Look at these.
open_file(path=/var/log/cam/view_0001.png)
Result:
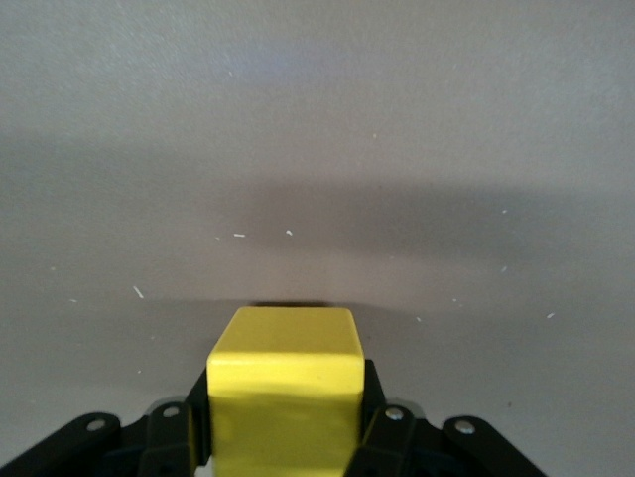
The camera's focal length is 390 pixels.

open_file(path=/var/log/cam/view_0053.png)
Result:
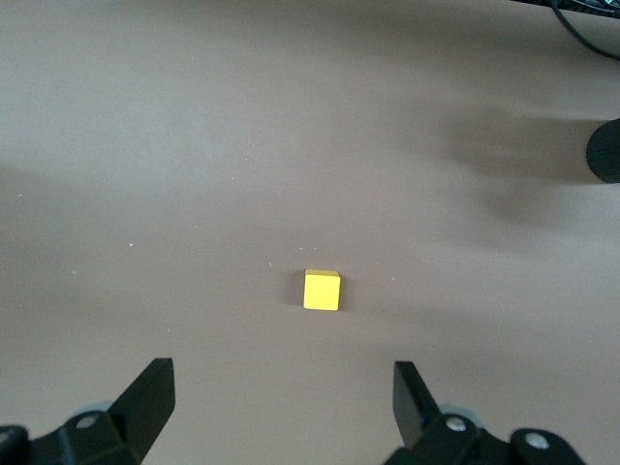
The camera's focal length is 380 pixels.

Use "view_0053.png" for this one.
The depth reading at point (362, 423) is 604 millimeters.
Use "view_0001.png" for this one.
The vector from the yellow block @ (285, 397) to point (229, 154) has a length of 97 millimeters.
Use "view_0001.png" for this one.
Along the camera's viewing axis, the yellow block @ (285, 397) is 121 millimeters out.
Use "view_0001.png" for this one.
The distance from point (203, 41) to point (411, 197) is 104 millimeters.
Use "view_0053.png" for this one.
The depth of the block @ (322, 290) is 540 millimeters.
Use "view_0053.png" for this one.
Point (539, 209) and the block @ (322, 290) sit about 359 millimeters from each other.
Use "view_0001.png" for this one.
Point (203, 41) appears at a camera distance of 147 millimeters.
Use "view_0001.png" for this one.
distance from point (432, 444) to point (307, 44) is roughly 144 millimeters
